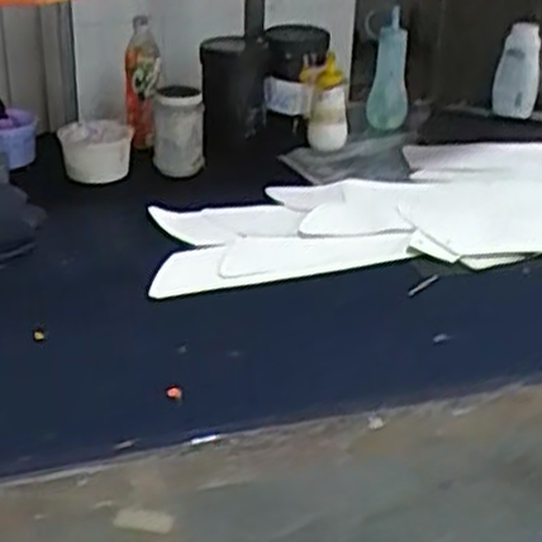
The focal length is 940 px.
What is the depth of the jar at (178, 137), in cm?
156.9
